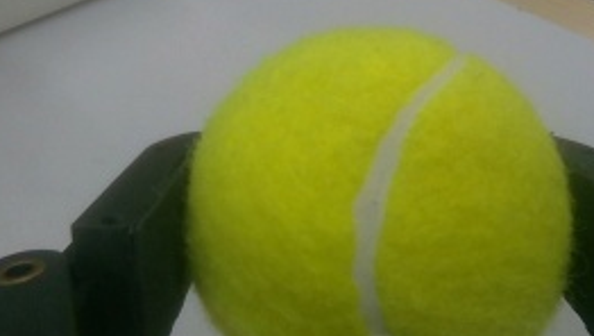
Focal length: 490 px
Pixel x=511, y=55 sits 12 inches from the camera.
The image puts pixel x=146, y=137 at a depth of 10 inches.
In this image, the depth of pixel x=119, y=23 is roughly 12 inches.
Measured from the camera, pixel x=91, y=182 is 9 inches away.
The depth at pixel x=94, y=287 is 3 inches.
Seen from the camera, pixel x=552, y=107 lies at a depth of 10 inches.
